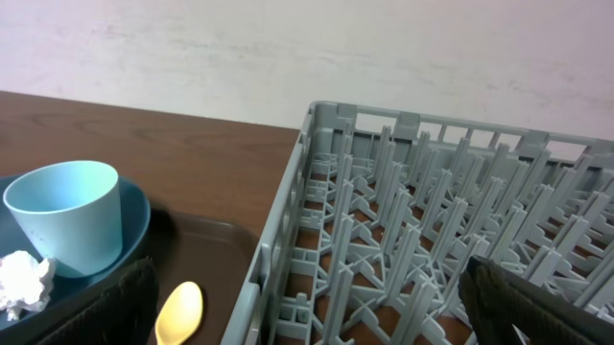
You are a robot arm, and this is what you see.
**Question:** To approach the cup from its side facing away from the gripper, should you come in from the left or right, in the camera's view?
**Answer:** left

**Question:** Between saying the cup is on the photo's right and saying it is on the photo's left, which is accurate, the first or the second?
**Answer:** the second

